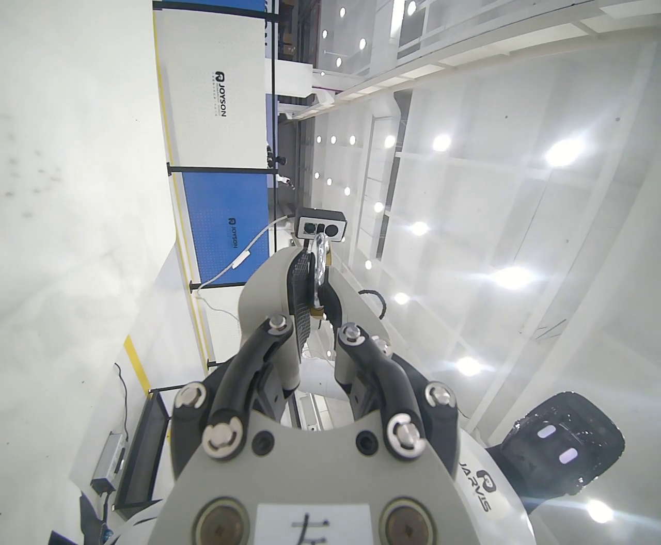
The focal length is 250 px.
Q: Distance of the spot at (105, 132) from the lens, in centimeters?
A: Looks like 28.6 cm.
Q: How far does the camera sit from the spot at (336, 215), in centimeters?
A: Looks like 32.4 cm.
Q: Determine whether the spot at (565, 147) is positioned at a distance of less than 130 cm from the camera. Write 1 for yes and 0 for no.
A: 0
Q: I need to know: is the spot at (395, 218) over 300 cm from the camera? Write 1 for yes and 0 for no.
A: 1
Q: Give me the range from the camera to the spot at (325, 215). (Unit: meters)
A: It's 0.318 m away.
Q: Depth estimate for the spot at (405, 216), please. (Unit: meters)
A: 4.691 m.
